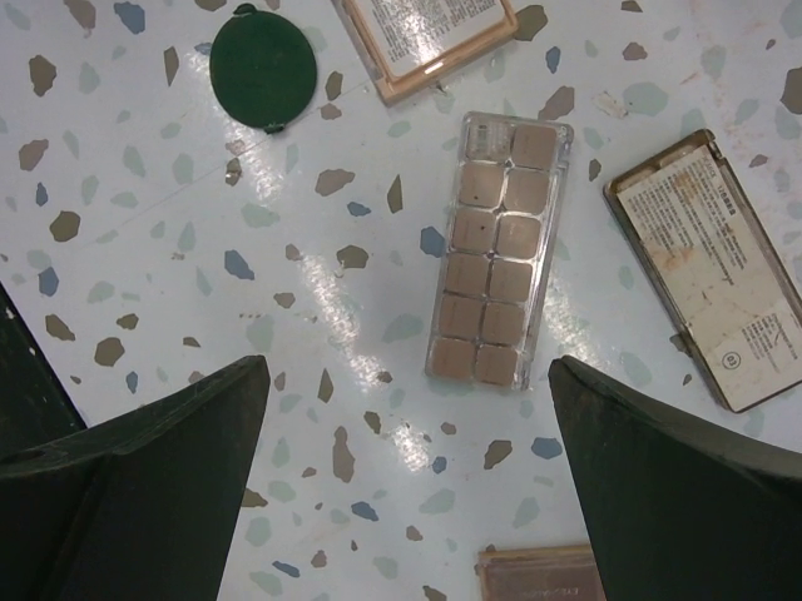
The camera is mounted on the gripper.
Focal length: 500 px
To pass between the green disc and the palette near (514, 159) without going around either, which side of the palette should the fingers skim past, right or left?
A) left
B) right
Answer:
A
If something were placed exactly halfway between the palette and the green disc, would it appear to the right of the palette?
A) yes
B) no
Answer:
B
